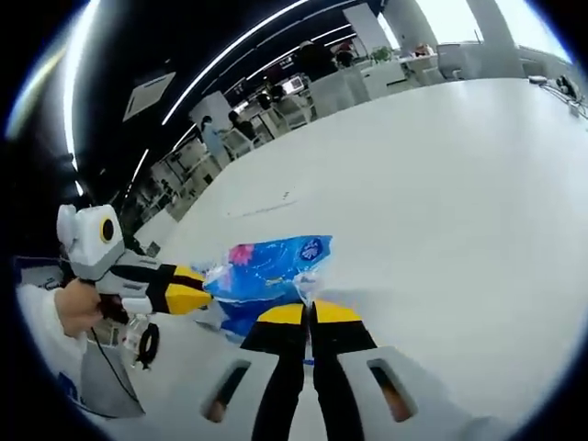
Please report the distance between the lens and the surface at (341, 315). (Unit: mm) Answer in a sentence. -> The surface at (341, 315) appears at a camera distance of 89 millimetres.
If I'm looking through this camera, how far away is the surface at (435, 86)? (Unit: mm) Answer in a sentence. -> The surface at (435, 86) sits 519 millimetres from the camera.
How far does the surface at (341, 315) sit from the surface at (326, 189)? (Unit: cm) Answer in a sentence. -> A straight line from the surface at (326, 189) to the surface at (341, 315) would be 28.6 centimetres long.
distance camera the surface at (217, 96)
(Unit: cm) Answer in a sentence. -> Along the camera's viewing axis, the surface at (217, 96) is 440.4 centimetres out.
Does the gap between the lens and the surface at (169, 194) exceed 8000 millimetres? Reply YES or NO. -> NO
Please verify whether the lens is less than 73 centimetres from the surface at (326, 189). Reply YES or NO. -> YES
